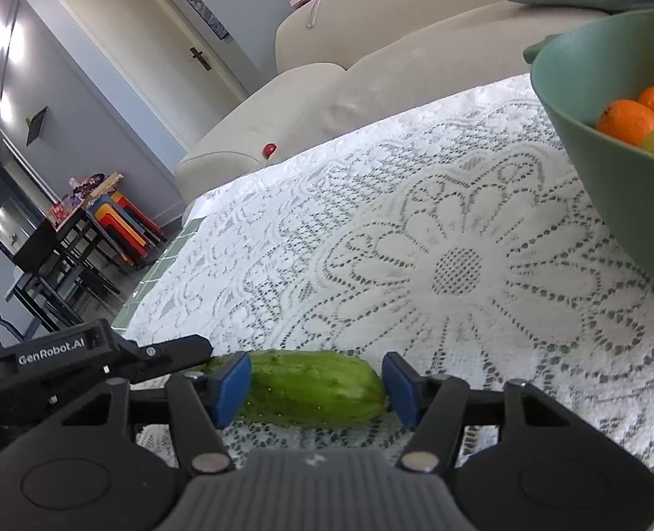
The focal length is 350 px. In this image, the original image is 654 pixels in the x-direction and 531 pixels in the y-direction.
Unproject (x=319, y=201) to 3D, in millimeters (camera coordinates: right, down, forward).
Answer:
(-7, -64, 351)

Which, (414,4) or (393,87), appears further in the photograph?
(414,4)

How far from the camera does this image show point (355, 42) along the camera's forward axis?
3.220 feet

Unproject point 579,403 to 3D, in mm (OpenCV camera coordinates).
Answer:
(94, 50, 100)

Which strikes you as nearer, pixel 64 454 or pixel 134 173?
pixel 64 454

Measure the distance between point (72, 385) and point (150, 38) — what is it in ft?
9.439

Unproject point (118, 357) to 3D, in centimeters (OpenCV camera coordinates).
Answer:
(-9.3, 4.1, 13.6)

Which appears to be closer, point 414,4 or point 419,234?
point 419,234

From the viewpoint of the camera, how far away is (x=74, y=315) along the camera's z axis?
234.5cm

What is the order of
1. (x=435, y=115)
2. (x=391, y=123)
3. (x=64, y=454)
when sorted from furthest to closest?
(x=391, y=123) > (x=435, y=115) > (x=64, y=454)

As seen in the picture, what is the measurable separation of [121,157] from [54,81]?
2.877 ft

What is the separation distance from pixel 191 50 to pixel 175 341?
2.970m

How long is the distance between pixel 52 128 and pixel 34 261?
3.709ft

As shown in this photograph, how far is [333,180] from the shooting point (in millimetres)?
369

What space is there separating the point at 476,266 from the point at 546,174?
0.086 meters

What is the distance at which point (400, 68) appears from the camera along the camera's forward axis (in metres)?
0.544

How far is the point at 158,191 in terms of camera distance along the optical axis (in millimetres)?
2294

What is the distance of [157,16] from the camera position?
81.88 inches

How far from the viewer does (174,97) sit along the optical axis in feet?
7.206

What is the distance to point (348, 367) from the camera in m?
0.133

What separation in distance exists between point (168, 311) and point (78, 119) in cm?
256.2

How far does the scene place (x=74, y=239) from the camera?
8.491ft

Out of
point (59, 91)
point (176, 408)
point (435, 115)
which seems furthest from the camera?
point (59, 91)
